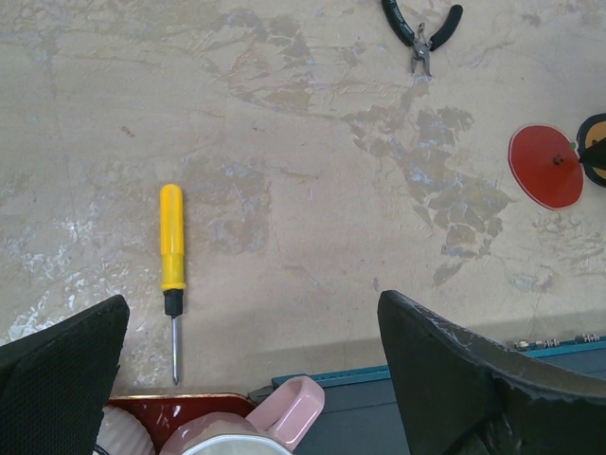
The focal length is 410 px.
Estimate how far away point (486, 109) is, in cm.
39.6
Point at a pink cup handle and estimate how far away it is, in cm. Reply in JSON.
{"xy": [283, 416], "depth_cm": 21.2}
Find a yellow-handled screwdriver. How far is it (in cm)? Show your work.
Position in the image: (171, 204)
Edges: (170, 184), (175, 384)
Span in pixels = √((175 - 170)² + (384 - 184)²) = 200 px
True span ≈ 14.8 cm
Distance = focal length × true span / span in pixels = 410 × 14.8 / 200 = 30.3 cm
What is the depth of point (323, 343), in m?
0.320
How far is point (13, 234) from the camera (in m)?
0.299
